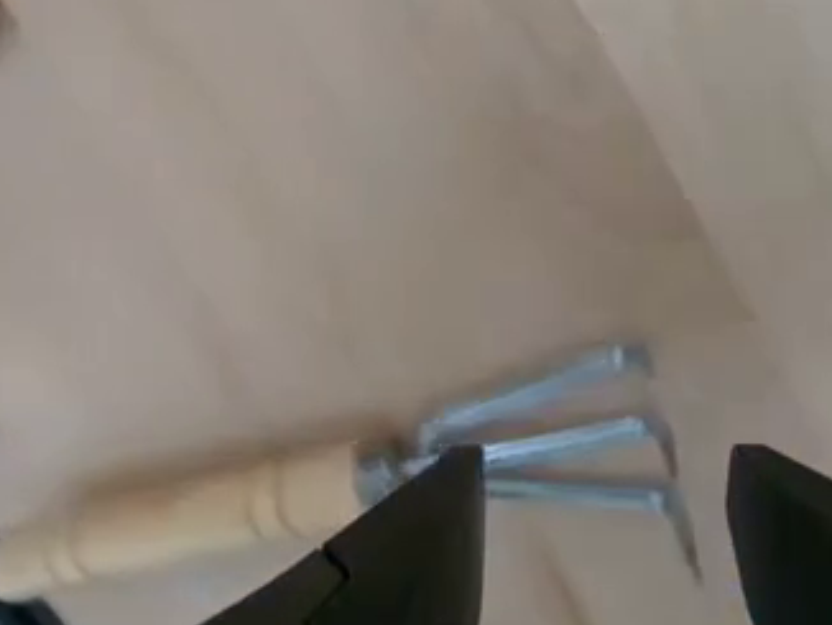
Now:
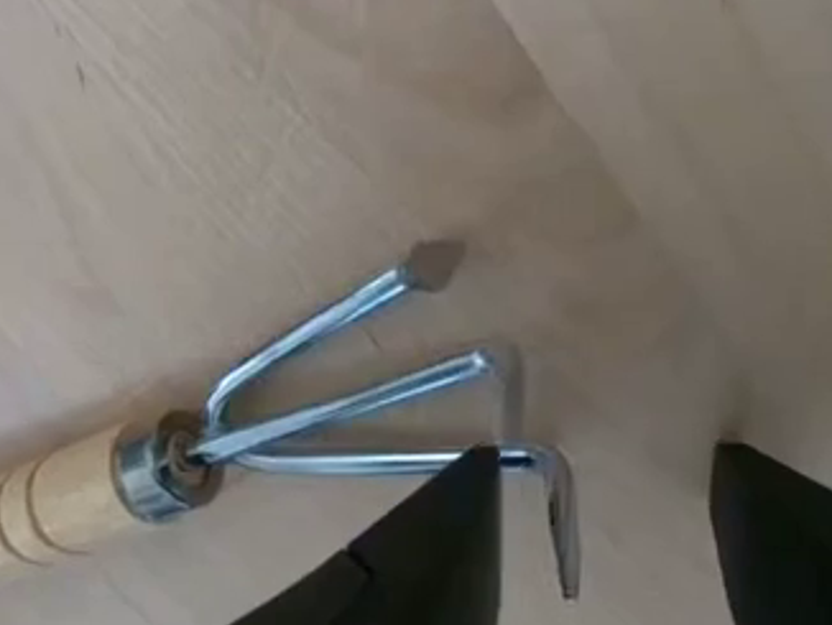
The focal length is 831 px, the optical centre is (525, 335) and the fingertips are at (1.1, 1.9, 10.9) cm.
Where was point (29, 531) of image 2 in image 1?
[272, 515]
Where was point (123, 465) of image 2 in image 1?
[361, 471]
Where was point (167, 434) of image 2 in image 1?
[391, 452]
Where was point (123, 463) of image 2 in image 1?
[361, 469]
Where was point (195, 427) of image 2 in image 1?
[404, 448]
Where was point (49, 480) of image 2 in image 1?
[295, 479]
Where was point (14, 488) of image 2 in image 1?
[263, 484]
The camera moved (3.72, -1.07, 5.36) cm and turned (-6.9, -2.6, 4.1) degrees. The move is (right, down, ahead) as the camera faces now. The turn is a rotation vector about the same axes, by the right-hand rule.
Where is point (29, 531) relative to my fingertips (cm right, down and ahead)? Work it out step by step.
Match in image 1: (272, 515)
Lens distortion: small
With the camera's turn undone = (272, 515) rotated by (6.9, 2.6, -4.1) degrees = (327, 427)
Shift in x = 327 - 29 = 298 px
Pixels from centre = 327 - 525 = -198 px
Depth = (focal length · move right - pixels from centre · move ahead) / shift = (831 · 3.72 - (-198) · 5.36) / 298 = (3091.32 - (-1061.28)) / 298 = 4152.6 / 298 = 13.9 cm
Right of the camera = (x - centre x) · depth / focal length = (29 - 525) · 13.9 / 831 = -8.3 cm
Down from the camera = (y - centre y) · depth / focal length = (531 - 335) · 13.9 / 831 = 3.3 cm
From the fingertips = (right, down, depth) - fingertips = (-8.3, 3.3, 13.9) - (1.1, 1.9, 10.9) = (-9.4, 1.4, 3.0) cm
Between the fingers? no
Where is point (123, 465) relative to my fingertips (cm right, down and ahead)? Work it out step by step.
Match in image 1: (361, 471)
Lens distortion: small
With the camera's turn undone = (361, 471) rotated by (6.9, 2.6, -4.1) degrees = (408, 379)
Shift in x = 408 - 123 = 285 px
Pixels from centre = 408 - 525 = -117 px
Depth = (focal length · move right - pixels from centre · move ahead) / shift = (831 · 3.72 - (-117) · 5.36) / 285 = (3091.32 - (-627.12)) / 285 = 3718.44 / 285 = 13.0 cm
Right of the camera = (x - centre x) · depth / focal length = (123 - 525) · 13.0 / 831 = -6.3 cm
Down from the camera = (y - centre y) · depth / focal length = (465 - 335) · 13.0 / 831 = 2.0 cm
From the fingertips = (right, down, depth) - fingertips = (-6.3, 2.0, 13.0) - (1.1, 1.9, 10.9) = (-7.4, 0.1, 2.1) cm
Between the fingers? no
